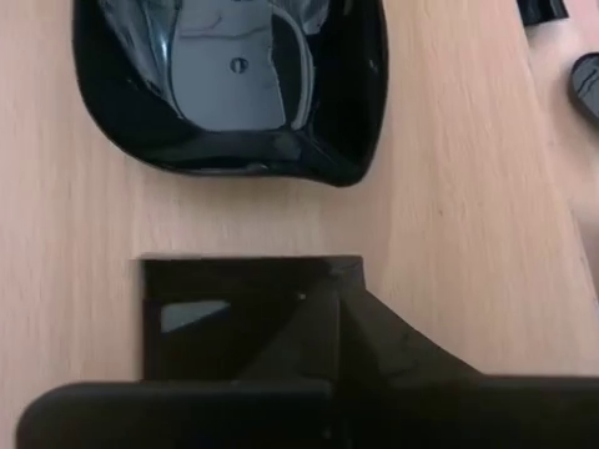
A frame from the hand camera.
Prompt: How distant is the small square plate at column 232, row 313 from the larger plate at column 228, row 80 (meters)? Format: JSON
Response: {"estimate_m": 0.068}

Prompt: If I'm looking through this camera, how far away is the larger plate at column 228, row 80 (meters)? Format: JSON
Response: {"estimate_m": 0.119}

Prompt: Is the point at column 109, row 92 at a shallower depth than the point at column 580, row 116? Format: JSON
Response: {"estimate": true}

